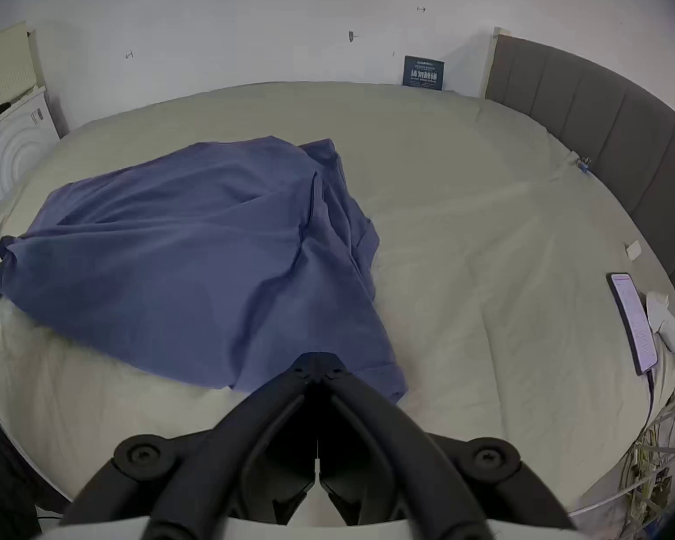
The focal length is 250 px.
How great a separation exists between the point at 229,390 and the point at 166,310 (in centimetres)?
8.6

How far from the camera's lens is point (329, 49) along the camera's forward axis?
2.326 feet

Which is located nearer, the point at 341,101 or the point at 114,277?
the point at 114,277

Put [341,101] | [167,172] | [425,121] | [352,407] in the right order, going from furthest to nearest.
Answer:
[341,101], [425,121], [167,172], [352,407]

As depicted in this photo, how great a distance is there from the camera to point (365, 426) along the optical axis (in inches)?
2.50

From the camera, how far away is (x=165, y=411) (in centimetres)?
14.7

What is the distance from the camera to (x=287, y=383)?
85 millimetres

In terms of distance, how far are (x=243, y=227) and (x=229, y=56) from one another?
980mm

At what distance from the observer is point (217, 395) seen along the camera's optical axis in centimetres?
16.0

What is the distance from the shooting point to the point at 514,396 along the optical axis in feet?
0.520

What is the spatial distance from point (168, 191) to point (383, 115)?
0.464 metres

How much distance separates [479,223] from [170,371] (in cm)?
35.1

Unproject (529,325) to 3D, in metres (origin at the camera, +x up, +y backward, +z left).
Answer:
(-0.058, -0.194, -0.185)

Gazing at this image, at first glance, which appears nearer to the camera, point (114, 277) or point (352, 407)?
point (352, 407)

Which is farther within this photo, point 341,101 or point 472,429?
point 341,101

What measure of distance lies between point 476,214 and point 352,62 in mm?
885

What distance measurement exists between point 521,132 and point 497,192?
0.378 m

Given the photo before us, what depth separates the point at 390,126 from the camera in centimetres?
43.8

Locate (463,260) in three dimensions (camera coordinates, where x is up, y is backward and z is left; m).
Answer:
(0.007, -0.238, -0.129)

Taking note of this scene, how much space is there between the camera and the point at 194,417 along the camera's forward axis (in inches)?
5.86

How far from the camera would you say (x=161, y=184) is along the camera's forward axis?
268mm

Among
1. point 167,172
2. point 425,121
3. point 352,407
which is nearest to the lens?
point 352,407

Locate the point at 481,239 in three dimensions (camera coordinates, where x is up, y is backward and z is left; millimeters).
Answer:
(32, -256, -166)
